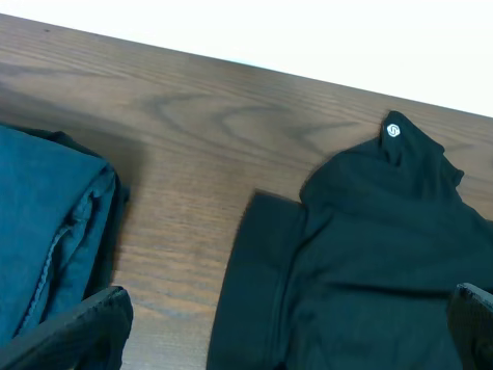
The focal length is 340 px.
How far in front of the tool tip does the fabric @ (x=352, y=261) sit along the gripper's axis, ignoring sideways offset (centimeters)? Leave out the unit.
26.9

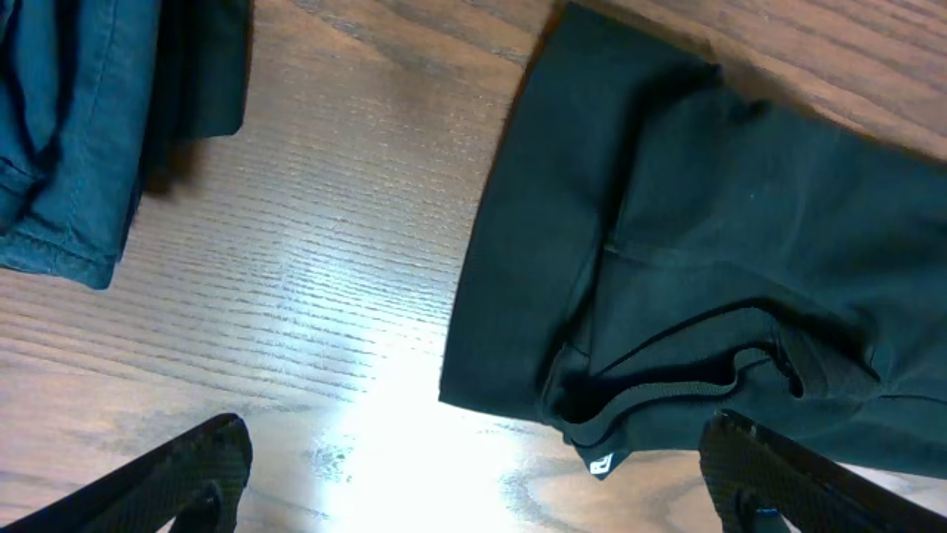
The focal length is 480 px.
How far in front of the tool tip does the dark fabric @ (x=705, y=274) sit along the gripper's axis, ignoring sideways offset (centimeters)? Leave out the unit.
15.8

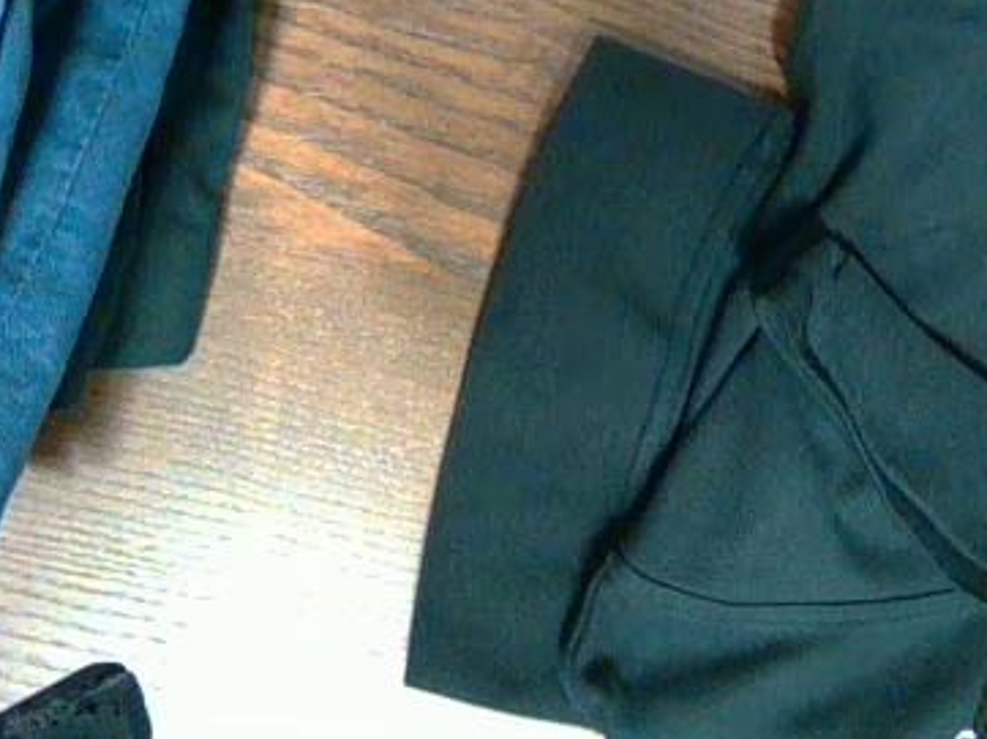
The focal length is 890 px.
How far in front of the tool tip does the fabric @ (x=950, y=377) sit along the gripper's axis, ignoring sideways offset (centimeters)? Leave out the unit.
20.2

